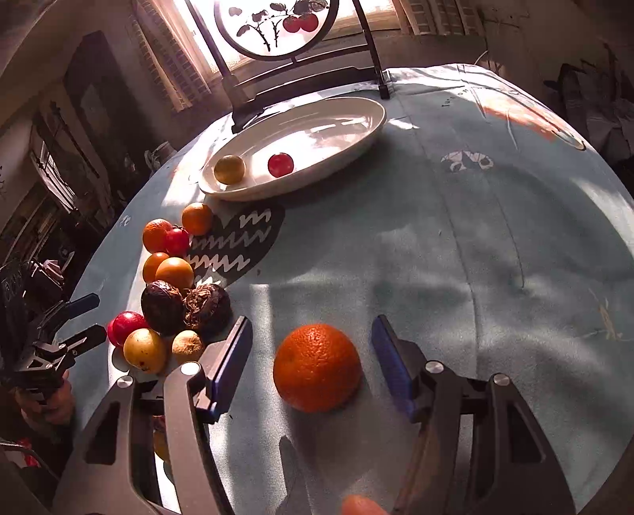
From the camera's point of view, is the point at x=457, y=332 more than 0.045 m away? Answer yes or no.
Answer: Yes
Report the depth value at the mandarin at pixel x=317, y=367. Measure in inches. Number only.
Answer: 3.8
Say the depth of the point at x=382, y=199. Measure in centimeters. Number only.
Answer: 19.2
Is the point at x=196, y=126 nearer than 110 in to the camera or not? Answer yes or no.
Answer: Yes
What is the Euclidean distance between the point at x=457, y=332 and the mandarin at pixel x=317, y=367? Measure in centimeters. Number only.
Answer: 7.3
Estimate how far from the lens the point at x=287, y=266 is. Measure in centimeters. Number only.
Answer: 18.5
